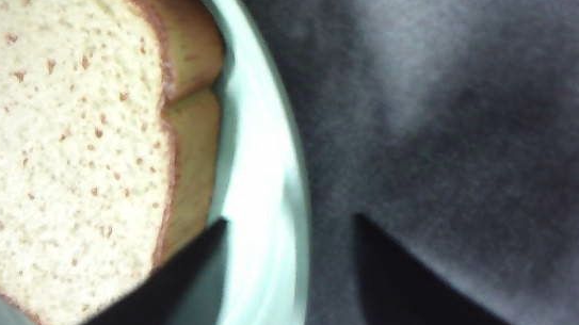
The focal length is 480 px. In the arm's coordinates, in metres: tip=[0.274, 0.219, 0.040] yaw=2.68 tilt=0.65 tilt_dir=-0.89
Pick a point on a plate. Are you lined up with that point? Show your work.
Plate: pixel (272, 182)
Going straight down, the gripper lands at: (318, 218)
Gap right in the image ~ -0.012 m
Gap up in the image ~ 0.009 m
Image right, in the arm's axes = (cos(yaw), sin(yaw)) = (cos(2.68), sin(2.68)) = (-0.895, 0.445)
Image up, in the arm's axes = (-sin(yaw), cos(yaw)) = (-0.445, -0.895)
Move = gap right * image right + gap up * image up = -0.012 * (-0.895, 0.445) + 0.009 * (-0.445, -0.895) = (0.007, -0.013) m
Target = tip + move = (0.274, 0.219) + (0.007, -0.013) = (0.281, 0.206) m
Distance to move = sqrt(0.007**2 + (-0.013)**2) = 0.015 m
Lined up (within 0.02 m)? 0.015 < 0.02, so yes
